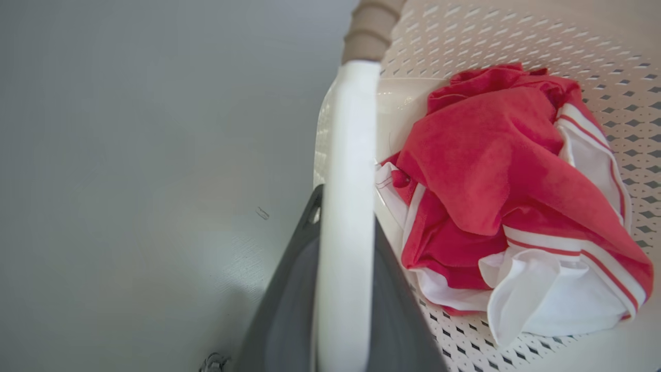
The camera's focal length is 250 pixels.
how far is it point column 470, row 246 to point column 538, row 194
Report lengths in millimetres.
57
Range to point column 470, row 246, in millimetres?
184
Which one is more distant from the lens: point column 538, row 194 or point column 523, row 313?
point column 538, row 194
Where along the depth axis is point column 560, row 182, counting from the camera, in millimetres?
152
